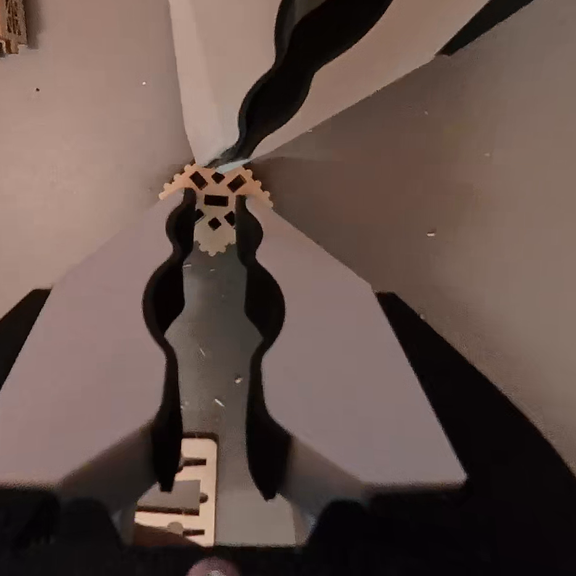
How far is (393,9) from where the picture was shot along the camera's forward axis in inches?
3.69

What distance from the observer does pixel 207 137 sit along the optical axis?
0.396 ft

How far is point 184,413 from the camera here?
0.189m

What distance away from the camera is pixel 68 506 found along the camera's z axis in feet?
0.199

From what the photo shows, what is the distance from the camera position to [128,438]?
0.068 meters

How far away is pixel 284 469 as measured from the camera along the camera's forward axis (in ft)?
0.244
